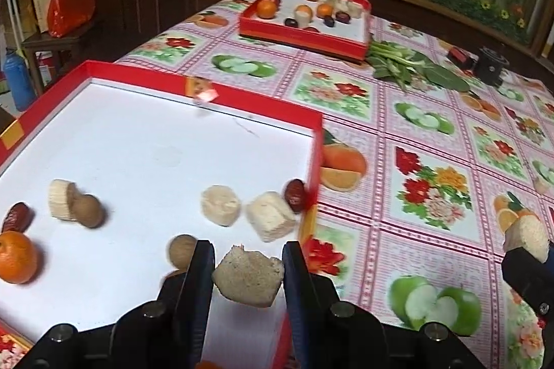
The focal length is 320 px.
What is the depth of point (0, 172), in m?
0.200
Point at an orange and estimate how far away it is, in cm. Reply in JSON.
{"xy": [15, 259], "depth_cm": 13.5}
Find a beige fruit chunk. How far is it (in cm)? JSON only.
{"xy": [269, 213], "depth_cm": 18.7}
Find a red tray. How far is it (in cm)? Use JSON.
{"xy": [348, 41], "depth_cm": 38.0}
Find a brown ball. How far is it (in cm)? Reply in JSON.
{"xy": [88, 211], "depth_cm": 17.2}
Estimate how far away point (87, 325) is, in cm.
14.1
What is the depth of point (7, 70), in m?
1.229
